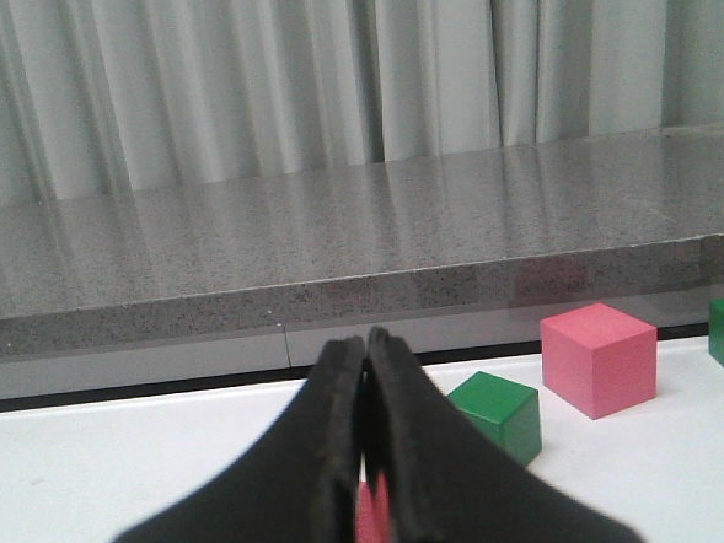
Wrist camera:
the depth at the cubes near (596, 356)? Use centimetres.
Approximately 44.7 centimetres.
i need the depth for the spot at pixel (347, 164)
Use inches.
Approximately 42.8 inches.
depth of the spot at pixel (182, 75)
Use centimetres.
Approximately 101.4 centimetres.
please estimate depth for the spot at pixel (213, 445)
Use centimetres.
Approximately 48.8 centimetres.
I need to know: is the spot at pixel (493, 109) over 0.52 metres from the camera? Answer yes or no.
Yes.
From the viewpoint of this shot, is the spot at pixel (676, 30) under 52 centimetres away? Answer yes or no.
No.
